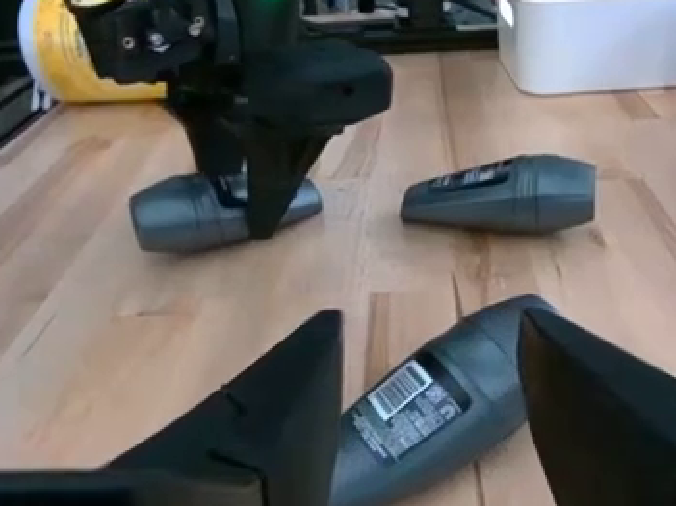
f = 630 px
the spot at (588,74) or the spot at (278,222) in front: The spot at (278,222).
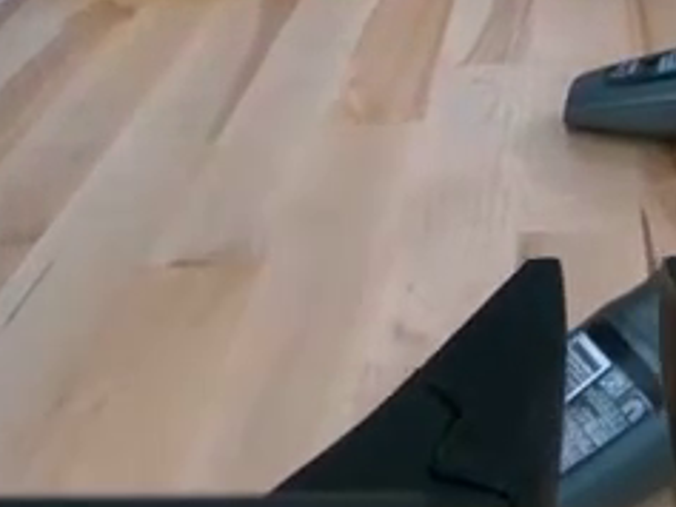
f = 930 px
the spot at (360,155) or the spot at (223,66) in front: The spot at (360,155).
